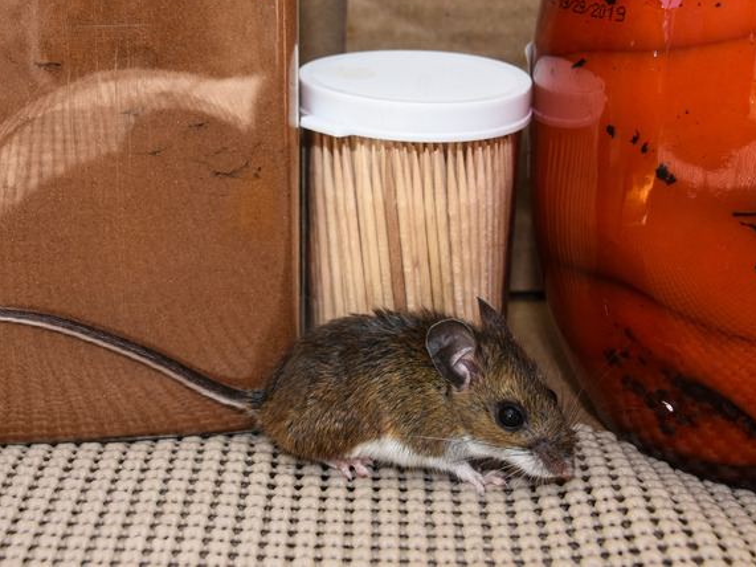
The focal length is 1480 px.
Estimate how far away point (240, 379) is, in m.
0.35
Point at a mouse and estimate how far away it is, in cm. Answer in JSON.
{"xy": [379, 394], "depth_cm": 33.8}
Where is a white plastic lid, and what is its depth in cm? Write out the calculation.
Pixel: (413, 96)
Opposite edges: (302, 93), (530, 98)
Size in pixels = sqrt((530 - 302)^2 + (98 - 93)^2) = 228 px
Real size: about 5.2 cm
Distance = focal length * real size / size in pixels = 1480 * 5.2 / 228 = 33.8 cm
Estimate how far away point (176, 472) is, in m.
0.34
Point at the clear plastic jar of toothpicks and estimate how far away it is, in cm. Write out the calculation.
Pixel: (411, 180)
Opposite edges: (392, 308), (426, 53)
Size in pixels = sqrt((426 - 392)^2 + (308 - 53)^2) = 257 px
Real size: about 6.0 cm
Distance = focal length * real size / size in pixels = 1480 * 6.0 / 257 = 34.6 cm
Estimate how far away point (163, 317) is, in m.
0.34
